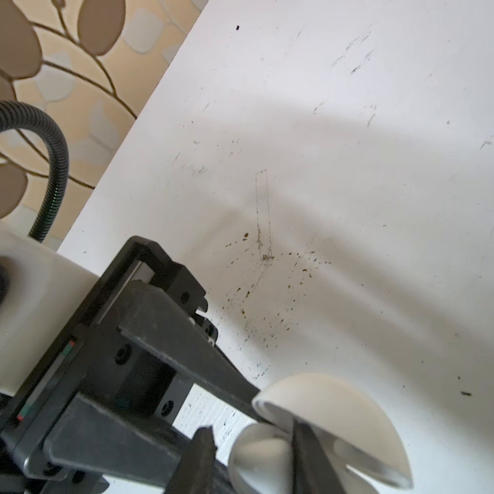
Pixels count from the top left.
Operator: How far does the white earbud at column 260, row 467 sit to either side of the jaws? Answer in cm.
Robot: Maybe 0.3 centimeters to the right.
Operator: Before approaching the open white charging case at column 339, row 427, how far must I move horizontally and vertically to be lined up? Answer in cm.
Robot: The offset is 2.5 centimeters to the right and 0.9 centimeters up.
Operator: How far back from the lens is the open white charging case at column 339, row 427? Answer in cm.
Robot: Somewhere near 8.9 centimeters.
